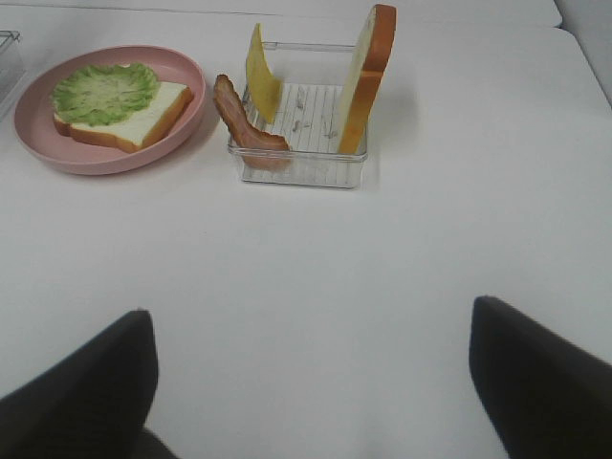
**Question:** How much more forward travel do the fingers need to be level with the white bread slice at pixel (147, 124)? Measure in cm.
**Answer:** About 40.9 cm.

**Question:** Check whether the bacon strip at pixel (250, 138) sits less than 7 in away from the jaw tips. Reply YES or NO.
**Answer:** NO.

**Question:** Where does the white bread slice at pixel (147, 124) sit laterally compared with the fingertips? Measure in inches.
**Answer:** 6.2 in to the left.

